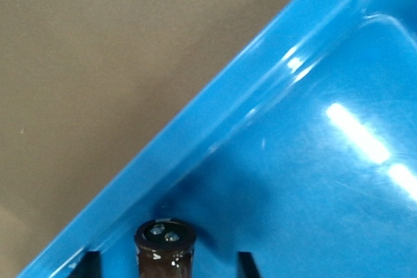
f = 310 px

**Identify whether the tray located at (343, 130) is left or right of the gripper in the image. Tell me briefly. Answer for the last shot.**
Right for the tray located at (343, 130).

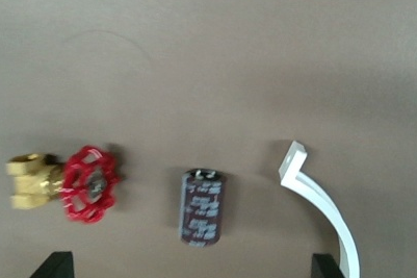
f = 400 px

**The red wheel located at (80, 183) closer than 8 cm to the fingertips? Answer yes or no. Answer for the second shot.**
no

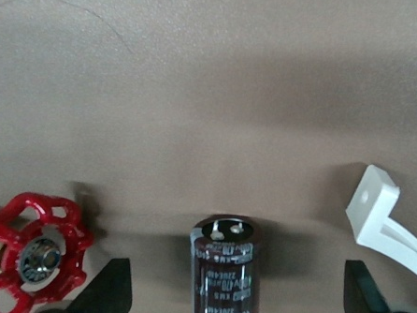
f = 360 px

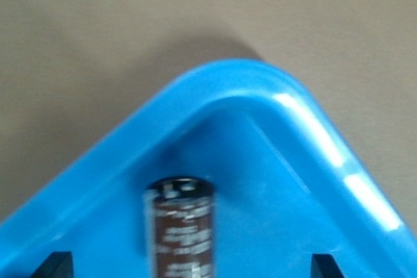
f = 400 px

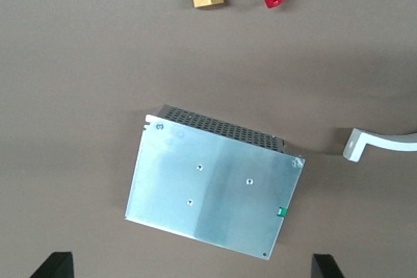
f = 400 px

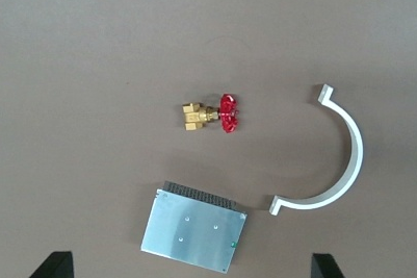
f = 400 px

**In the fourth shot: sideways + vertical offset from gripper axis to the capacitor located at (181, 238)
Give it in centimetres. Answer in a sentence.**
That's 0.4 cm to the left and 1.9 cm up.

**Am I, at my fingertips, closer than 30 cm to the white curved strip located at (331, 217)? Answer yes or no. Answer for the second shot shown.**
yes

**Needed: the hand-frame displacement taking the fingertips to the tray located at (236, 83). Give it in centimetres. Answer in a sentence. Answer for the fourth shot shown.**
1.7 cm to the right, 7.8 cm up and 1.1 cm back to get there.

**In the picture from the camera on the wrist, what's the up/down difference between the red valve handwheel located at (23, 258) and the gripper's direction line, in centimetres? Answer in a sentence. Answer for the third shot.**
It's 2.2 cm up.

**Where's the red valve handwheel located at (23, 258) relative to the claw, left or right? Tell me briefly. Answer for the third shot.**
From what I can see, left.

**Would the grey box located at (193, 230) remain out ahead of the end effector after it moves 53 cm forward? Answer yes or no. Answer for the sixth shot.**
no

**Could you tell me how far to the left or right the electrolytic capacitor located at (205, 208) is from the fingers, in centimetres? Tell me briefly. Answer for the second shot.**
Estimate: 0.2 cm to the right.

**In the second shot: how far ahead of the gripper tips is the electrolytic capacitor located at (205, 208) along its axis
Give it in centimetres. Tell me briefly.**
About 10.5 cm, forward only.

